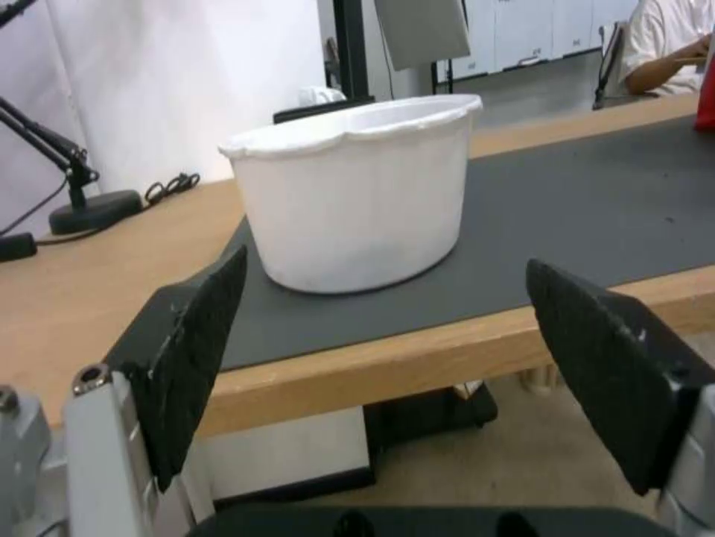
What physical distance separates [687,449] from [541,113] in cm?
350.1

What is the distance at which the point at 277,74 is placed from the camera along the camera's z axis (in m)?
0.809

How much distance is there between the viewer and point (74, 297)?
1.312 feet

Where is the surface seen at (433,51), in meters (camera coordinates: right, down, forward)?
(0.396, -0.845, 1.875)

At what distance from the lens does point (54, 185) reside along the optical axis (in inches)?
30.89

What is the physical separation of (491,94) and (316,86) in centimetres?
261.0

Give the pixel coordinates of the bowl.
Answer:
[358, 202]

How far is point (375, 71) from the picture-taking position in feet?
9.494

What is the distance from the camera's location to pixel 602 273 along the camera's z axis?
0.283 m

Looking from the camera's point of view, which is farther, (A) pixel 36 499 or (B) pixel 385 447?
(B) pixel 385 447

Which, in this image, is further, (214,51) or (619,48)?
(619,48)

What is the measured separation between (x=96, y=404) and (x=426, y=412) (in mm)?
1217

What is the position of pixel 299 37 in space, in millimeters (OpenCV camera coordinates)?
(-125, -382, 795)

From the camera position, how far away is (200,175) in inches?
33.30

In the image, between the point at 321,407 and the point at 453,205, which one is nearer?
the point at 321,407

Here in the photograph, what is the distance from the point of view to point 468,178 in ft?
1.756

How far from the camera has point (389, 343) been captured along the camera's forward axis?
10.28 inches

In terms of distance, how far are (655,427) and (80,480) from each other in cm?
11.1
